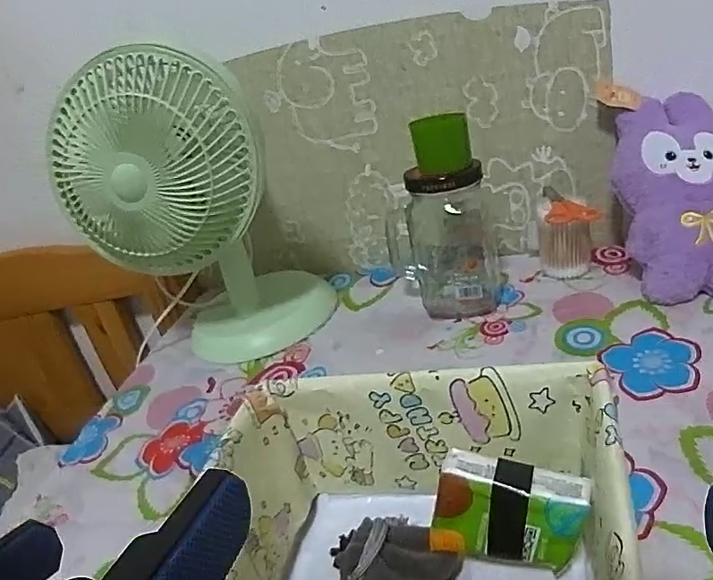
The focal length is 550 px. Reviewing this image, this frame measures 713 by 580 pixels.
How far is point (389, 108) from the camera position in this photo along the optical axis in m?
0.589

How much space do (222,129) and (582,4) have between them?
378mm

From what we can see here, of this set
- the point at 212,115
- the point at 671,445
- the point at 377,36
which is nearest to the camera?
the point at 671,445

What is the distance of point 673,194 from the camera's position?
1.431ft

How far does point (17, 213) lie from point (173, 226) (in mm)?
528

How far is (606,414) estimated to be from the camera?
8.63 inches

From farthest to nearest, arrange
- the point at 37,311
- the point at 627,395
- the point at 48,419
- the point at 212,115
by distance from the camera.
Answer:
1. the point at 48,419
2. the point at 37,311
3. the point at 212,115
4. the point at 627,395

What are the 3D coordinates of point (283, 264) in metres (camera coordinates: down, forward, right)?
(-0.033, 0.711, -0.096)

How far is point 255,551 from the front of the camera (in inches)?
10.48

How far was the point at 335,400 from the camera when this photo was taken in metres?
0.301

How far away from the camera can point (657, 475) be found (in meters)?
0.287

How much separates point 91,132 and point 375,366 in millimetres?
324

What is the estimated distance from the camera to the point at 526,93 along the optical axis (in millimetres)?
543

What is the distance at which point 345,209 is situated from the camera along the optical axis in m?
0.658

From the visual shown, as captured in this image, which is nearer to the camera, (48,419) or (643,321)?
(643,321)

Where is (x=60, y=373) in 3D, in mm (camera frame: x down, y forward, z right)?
(138, 886, -543)

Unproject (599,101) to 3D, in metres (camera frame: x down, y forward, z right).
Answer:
(-0.207, 0.524, 0.251)

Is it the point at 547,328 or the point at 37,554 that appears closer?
the point at 37,554

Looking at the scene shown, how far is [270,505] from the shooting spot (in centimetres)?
29.1

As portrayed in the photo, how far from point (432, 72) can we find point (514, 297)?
0.258 metres

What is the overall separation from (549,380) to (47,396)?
97.2 centimetres

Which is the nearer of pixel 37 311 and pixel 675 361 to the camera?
pixel 675 361

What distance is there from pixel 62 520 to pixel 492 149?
0.563m
